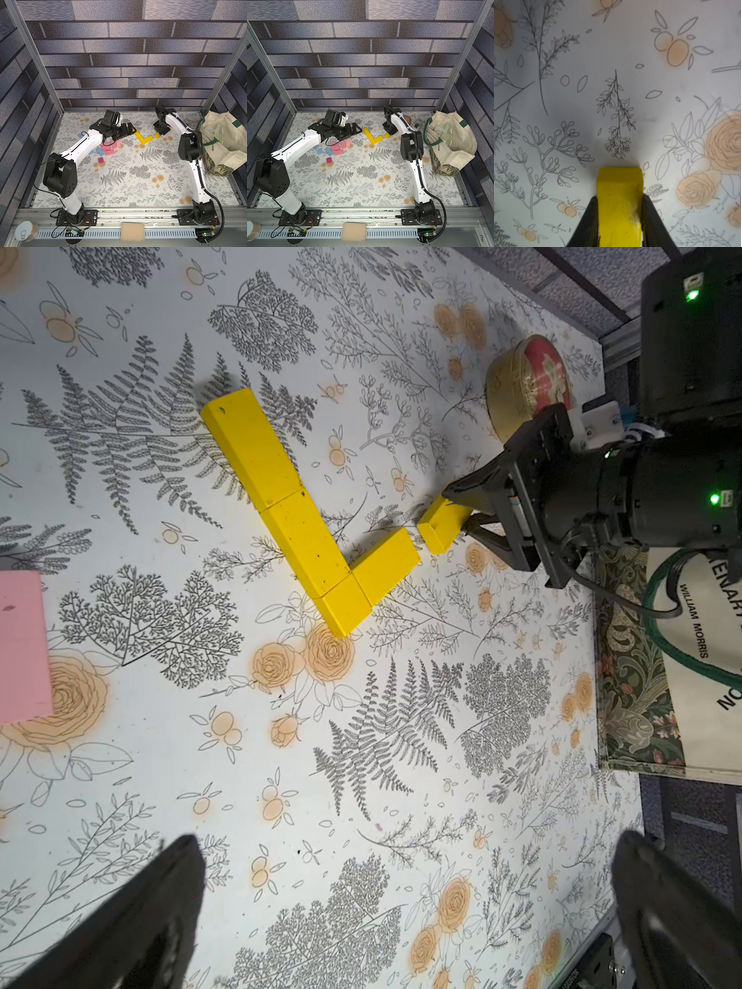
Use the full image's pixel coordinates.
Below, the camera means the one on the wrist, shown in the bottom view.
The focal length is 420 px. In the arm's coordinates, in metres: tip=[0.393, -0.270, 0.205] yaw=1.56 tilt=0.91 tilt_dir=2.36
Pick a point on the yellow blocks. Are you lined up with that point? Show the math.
Yellow blocks: at (310, 541)
Going straight down, the gripper lands at: (183, 747)
Gap right in the picture ≈ 0.061 m
Gap up in the picture ≈ 0.116 m
Picture right, in the arm's axes = (cos(yaw), sin(yaw)) = (cos(1.56), sin(1.56)) = (0.011, 1.000)
Picture up, in the arm's axes = (-sin(yaw), cos(yaw)) = (-1.000, 0.011)
Move = gap right · picture right + gap up · picture up = 0.061 · (0.011, 1.000) + 0.116 · (-1.000, 0.011) = (-0.115, 0.062) m
Target = tip + move = (0.393, -0.270) + (-0.115, 0.062) = (0.278, -0.208) m
Length of the move = √((-0.115)² + 0.062²) = 0.131 m
Lined up (within 0.02 m)? 0.131 ≥ 0.02, so no
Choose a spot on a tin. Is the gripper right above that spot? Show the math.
Tin: at (530, 382)
Going straight down, the gripper lands at: (183, 747)
Gap right in the picture ≈ 0.267 m
Gap up in the picture ≈ 0.292 m
Picture right, in the arm's axes = (cos(yaw), sin(yaw)) = (cos(1.56), sin(1.56)) = (0.011, 1.000)
Picture up, in the arm's axes = (-sin(yaw), cos(yaw)) = (-1.000, 0.011)
Move = gap right · picture right + gap up · picture up = 0.267 · (0.011, 1.000) + 0.292 · (-1.000, 0.011) = (-0.289, 0.270) m
Target = tip + move = (0.393, -0.270) + (-0.289, 0.270) = (0.104, 0.000) m
Length of the move = √((-0.289)² + 0.270²) = 0.396 m
Lined up (within 0.02 m)? 0.396 ≥ 0.02, so no
